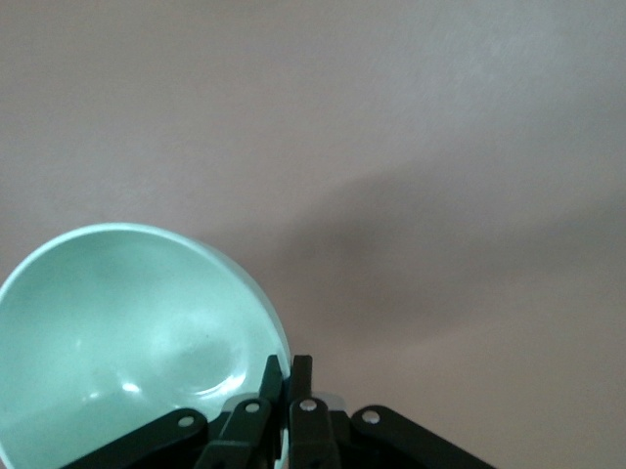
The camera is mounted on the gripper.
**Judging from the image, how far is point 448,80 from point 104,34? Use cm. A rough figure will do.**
27 cm

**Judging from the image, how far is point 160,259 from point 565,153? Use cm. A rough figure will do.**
28 cm

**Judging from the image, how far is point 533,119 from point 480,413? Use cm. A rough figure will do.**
24 cm

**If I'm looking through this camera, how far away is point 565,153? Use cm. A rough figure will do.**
27 cm

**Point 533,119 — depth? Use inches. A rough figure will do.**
11 in

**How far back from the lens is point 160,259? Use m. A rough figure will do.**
0.18 m

